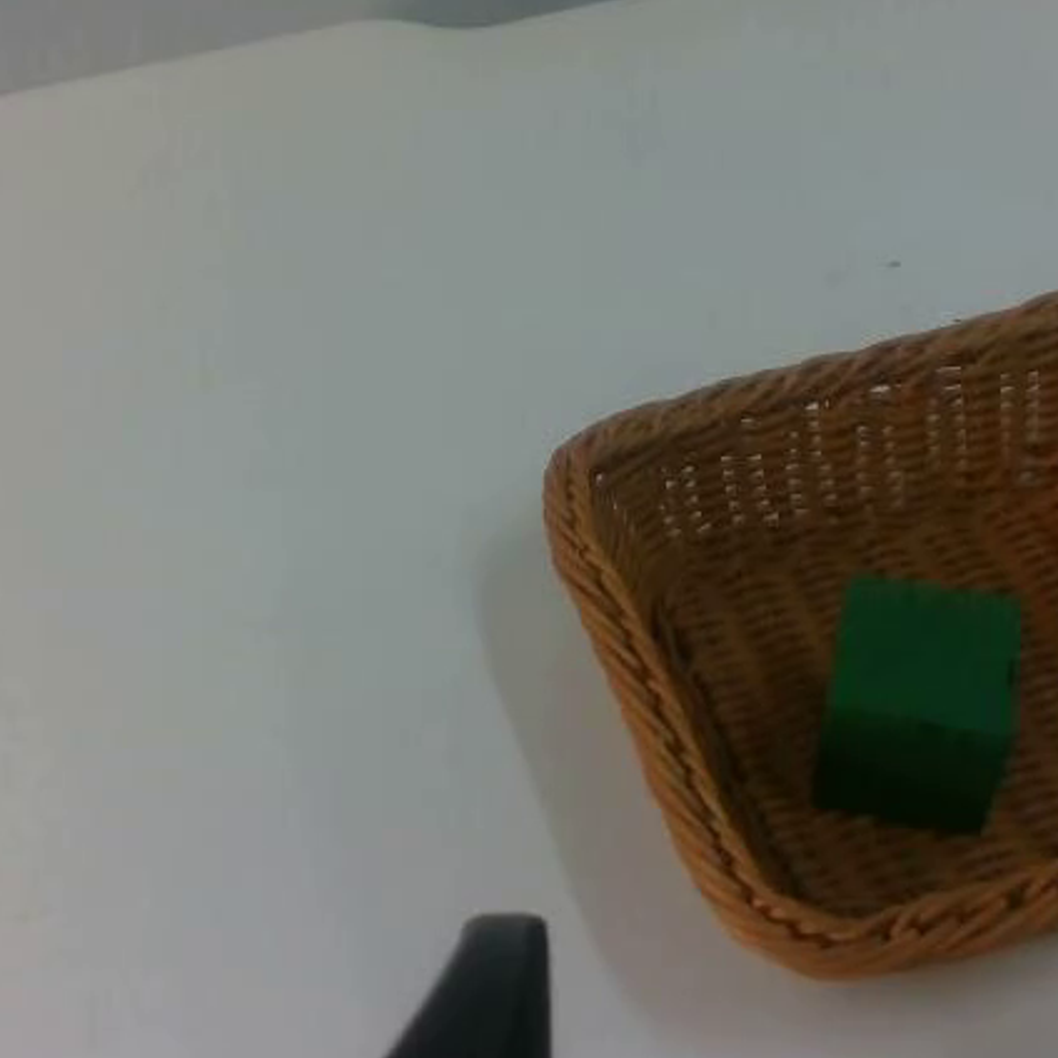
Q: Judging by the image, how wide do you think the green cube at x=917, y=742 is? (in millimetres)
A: 48 mm.
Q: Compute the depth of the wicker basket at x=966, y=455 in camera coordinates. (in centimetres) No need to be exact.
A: 51 cm.
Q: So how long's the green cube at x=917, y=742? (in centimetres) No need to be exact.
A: 7 cm.
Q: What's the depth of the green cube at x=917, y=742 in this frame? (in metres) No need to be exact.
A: 0.40 m.
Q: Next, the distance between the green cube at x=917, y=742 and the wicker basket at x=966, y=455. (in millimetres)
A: 140 mm.
